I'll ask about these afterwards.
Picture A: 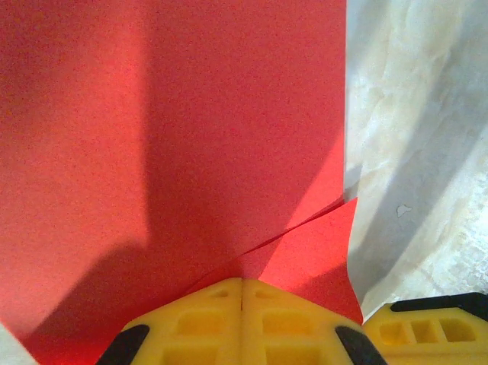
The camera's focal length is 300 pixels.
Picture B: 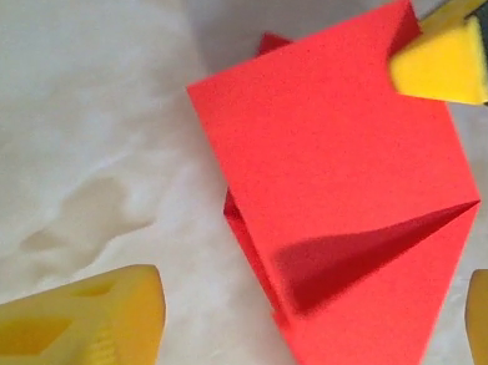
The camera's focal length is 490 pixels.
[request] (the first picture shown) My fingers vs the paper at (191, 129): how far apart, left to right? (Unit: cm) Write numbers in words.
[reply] left by one centimetre
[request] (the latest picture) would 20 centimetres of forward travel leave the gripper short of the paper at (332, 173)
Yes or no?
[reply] no
